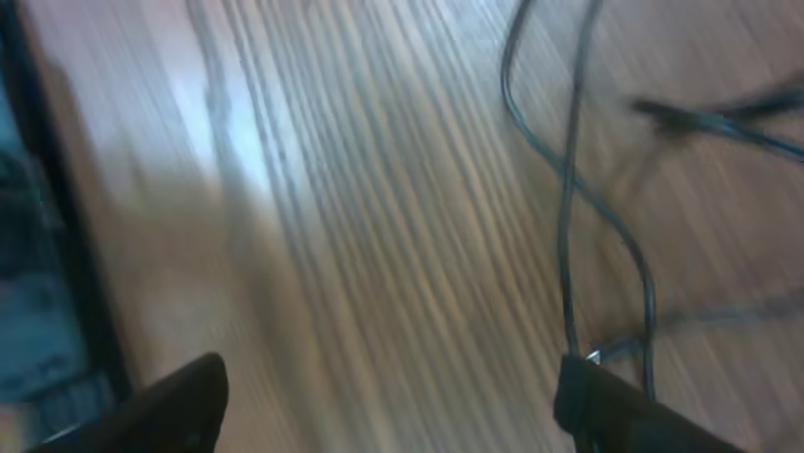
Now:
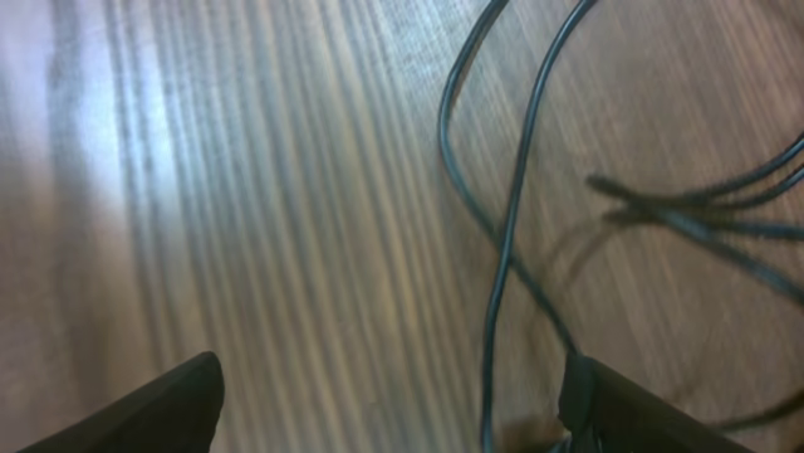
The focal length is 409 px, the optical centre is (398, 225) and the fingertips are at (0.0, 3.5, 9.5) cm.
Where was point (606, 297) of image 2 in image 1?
[667, 207]
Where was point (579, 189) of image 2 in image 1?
[630, 115]
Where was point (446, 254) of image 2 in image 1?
[520, 189]
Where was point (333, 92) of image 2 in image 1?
[412, 74]
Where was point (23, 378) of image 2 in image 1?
[217, 320]
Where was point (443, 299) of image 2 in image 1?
[521, 225]
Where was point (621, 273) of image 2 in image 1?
[678, 183]
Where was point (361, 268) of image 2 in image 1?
[451, 208]
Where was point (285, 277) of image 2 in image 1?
[393, 224]
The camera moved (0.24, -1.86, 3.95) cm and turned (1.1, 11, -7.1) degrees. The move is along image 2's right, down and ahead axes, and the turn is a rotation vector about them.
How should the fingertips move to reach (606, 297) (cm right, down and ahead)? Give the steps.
Same point in image 1: (667, 207)
Lens distortion: small
Without the rotation = (667, 207) rotated by (-1.1, -11, 7.1) degrees = (566, 242)
Disparity in y = 242 − 297 = -55 px
Pixels from centre = 242 − 225 = 17 px
Depth = (focal length × move down − pixels from centre × move ahead) / disparity = (409 × (-1.86) − 17 × 3.95) / (-55) = (-760.74 − 67.15) / (-55) = -827.89 / (-55) = 15.1 cm
Right of the camera = (x − centre x) × depth / focal length = (606 − 398) × 15.1 / 409 = 7.7 cm
Down from the camera = (y − centre y) × depth / focal length = (297 − 225) × 15.1 / 409 = 2.7 cm
Offset = (right, down, depth) − fingertips = (7.7, 2.7, 15.1) − (0.0, 3.5, 9.5) = (7.7, -0.8, 5.6) cm
Between the fingers? no
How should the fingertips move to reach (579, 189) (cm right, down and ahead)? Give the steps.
Same point in image 1: (630, 115)
Lens distortion: small
Without the rotation = (630, 115) rotated by (-1.1, -11, 7.1) degrees = (545, 155)
Disparity in x = 545 − 579 = -34 px
Pixels from centre = 545 − 398 = 147 px
Depth = (focal length × move right − pixels from centre × move ahead) / disparity = (409 × 0.24 − 147 × 3.95) / (-34) = (98.16 − 580.65) / (-34) = -482.49 / (-34) = 14.2 cm
Right of the camera = (x − centre x) × depth / focal length = (579 − 398) × 14.2 / 409 = 6.3 cm
Down from the camera = (y − centre y) × depth / focal length = (189 − 225) × 14.2 / 409 = -1.2 cm
Offset = (right, down, depth) − fingertips = (6.3, -1.2, 14.2) − (0.0, 3.5, 9.5) = (6.3, -4.7, 4.7) cm
Between the fingers? no
